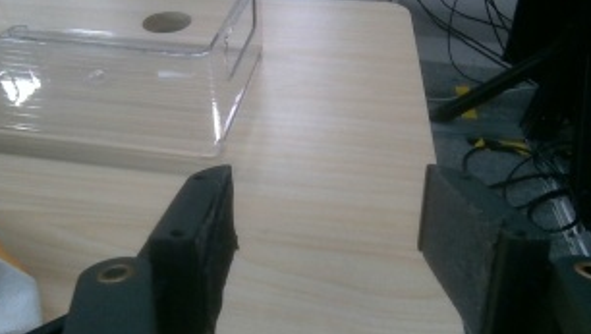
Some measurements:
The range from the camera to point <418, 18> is 1872 mm.
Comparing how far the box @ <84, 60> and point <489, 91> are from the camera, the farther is point <489, 91>.
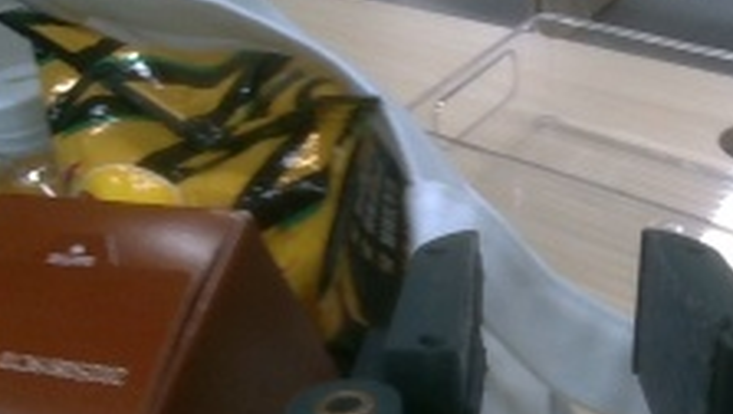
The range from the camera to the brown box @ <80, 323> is 136 mm.
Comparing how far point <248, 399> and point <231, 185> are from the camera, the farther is point <231, 185>.
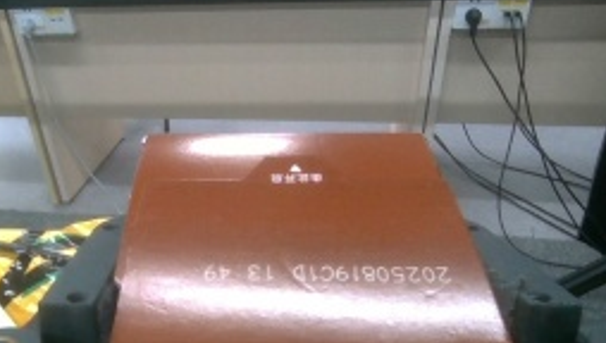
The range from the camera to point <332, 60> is 1450 mm.
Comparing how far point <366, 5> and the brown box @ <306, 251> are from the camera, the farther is point <366, 5>.
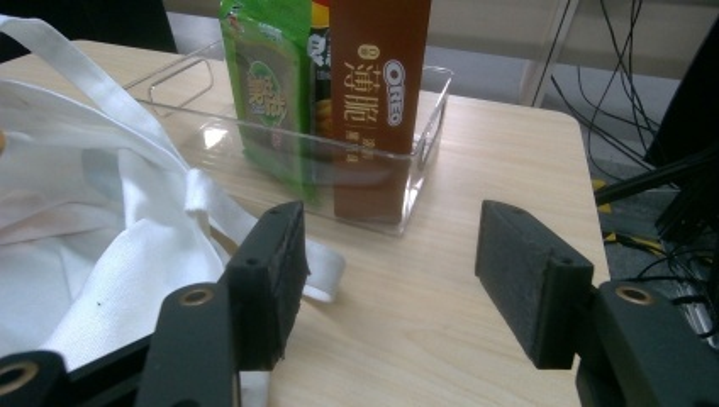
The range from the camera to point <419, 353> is 220 mm.
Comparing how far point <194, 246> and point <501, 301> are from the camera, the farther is point <194, 246>.
